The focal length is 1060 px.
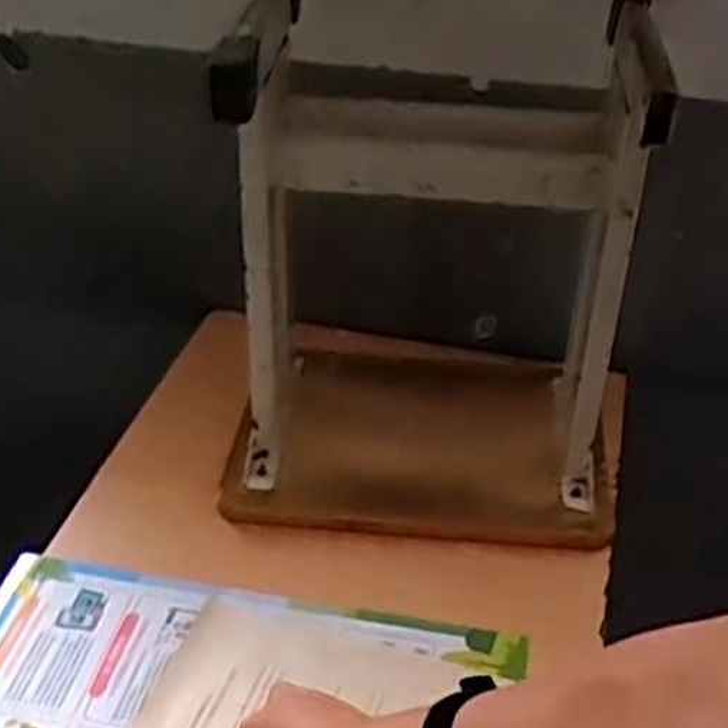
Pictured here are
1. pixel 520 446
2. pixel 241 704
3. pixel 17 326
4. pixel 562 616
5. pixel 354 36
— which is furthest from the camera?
pixel 17 326

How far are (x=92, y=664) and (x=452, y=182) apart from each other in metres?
0.443

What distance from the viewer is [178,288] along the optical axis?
1.226m

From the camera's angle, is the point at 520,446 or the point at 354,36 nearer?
the point at 520,446

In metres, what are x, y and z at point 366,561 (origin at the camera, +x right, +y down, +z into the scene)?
(0.002, 0.165, 0.881)

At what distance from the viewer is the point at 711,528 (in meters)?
1.138

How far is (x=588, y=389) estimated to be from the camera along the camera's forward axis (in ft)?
2.838

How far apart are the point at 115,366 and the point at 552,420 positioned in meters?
0.620

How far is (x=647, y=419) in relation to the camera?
1.109 m

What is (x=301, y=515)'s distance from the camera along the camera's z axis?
892 mm

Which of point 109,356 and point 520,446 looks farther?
point 109,356

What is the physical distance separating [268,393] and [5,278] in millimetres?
534

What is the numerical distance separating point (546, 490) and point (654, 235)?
10.85 inches

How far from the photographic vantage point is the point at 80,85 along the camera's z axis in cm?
105.2

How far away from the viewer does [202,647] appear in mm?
797

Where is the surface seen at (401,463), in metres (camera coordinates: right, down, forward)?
(0.033, 0.086, 0.910)

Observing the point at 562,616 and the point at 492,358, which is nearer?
the point at 562,616

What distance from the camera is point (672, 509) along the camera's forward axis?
3.738 ft

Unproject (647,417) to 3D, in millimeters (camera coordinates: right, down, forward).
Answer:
(300, 57, 1109)

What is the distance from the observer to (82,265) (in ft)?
4.096

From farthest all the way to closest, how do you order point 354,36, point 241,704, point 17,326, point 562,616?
point 17,326 → point 354,36 → point 562,616 → point 241,704

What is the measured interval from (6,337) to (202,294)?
0.969 ft

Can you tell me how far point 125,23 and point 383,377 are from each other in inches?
16.76
